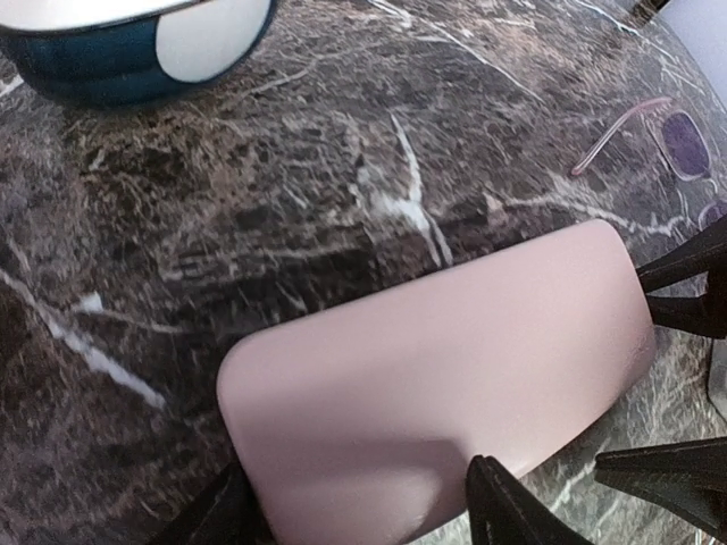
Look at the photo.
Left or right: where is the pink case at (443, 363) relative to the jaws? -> Right
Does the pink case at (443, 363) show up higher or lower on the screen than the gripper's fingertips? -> Higher
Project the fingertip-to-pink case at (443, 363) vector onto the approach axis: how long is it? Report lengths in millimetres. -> 20mm
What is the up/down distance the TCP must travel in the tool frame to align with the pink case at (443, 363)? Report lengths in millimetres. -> Up: 24mm
